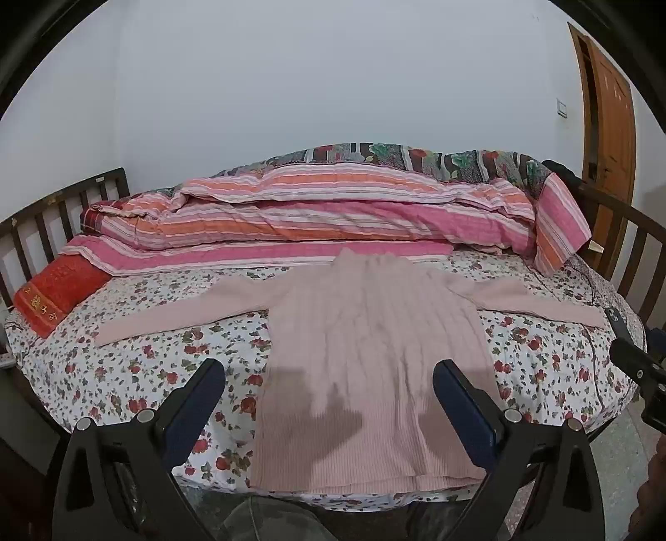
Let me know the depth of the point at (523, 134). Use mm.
728
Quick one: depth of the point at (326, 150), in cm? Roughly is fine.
72
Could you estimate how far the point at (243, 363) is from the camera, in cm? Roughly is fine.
34
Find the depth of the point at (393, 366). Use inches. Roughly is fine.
13
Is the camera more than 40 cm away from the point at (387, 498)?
No
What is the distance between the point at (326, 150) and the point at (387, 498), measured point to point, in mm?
843
